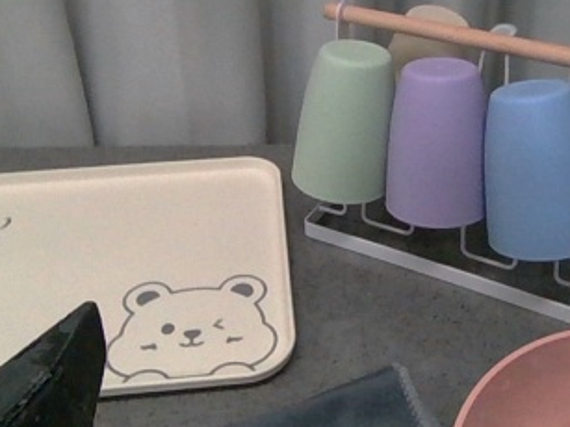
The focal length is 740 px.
the spot at x=283, y=362 camera distance: 501mm.
distance between the spot at x=329, y=123 and the spot at x=478, y=194: 117mm.
which nearer the spot at x=329, y=123 or the spot at x=288, y=45: The spot at x=329, y=123.
the spot at x=323, y=403 distance from lens: 463mm.
depth reading for the spot at x=236, y=6: 676mm.
measured depth of the spot at x=426, y=400: 473mm.
